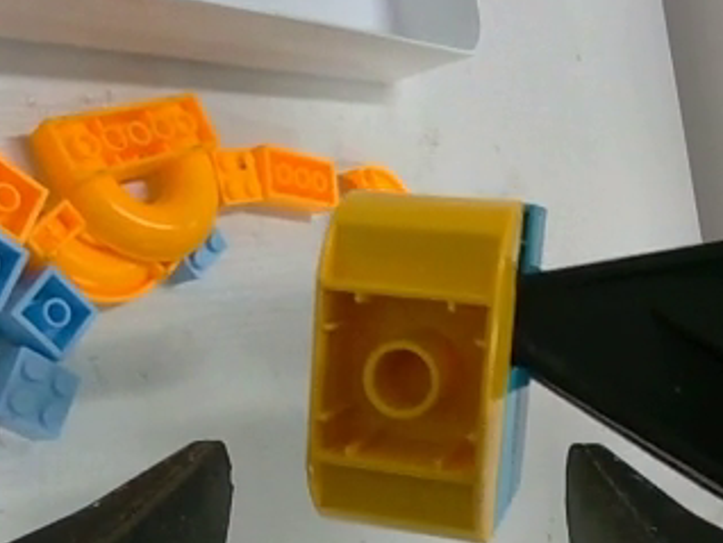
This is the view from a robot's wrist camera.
Prompt: Range to the point at (30, 337)? A rough figure will do. Answer in a sentence.
Response: I'd say 20 centimetres.

Prompt: Tell me how far into the scene the point at (542, 85) sits, measured from the camera. A rough figure will do. Answer in a sentence.
Response: It's about 46 centimetres away.

Prompt: Find the depth of the point at (219, 160). A rough figure will do. Tell me briefly.
Response: 26 centimetres, roughly.

Prompt: What's the range from the camera to the point at (10, 30)? A rough figure will do. Answer in a sentence.
Response: I'd estimate 22 centimetres.

Prompt: Which of the point at (705, 421) and the point at (628, 101) is at the greater distance from the camera? Tell me briefly.
Response: Probably the point at (628, 101).

Prompt: If I'm looking through this camera, how far away is the point at (528, 494)? A rough figure will do. Answer in a sentence.
Response: The point at (528, 494) sits about 38 centimetres away.

Prompt: The point at (219, 160) and the point at (30, 337): distance? A rough figure will do. Answer in a sentence.
Response: The distance is about 8 centimetres.

